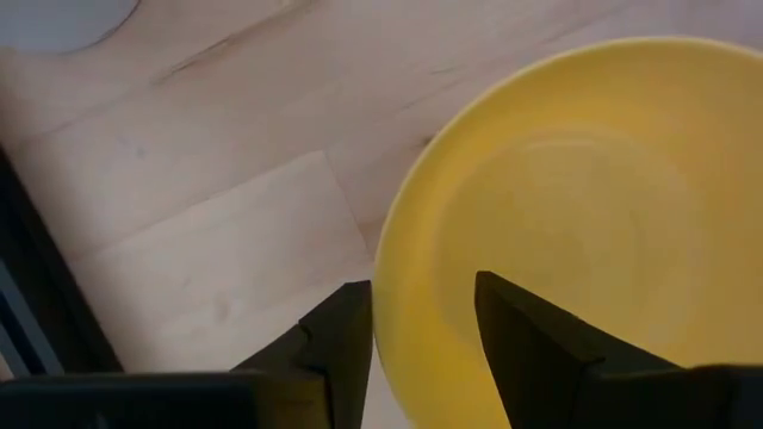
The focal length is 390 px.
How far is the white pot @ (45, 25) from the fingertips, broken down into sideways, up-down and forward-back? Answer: Expressed in the hand's own frame, the displacement to the white pot is 4.8 inches to the left, 2.8 inches up and 1.7 inches forward.
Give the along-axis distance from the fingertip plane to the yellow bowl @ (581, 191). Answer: The gripper's remaining advance to be level with the yellow bowl is 0.8 inches.
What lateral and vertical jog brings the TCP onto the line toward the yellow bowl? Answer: Along its own axes, the gripper should go toward the yellow bowl by 2.0 inches to the right and 0.9 inches up.
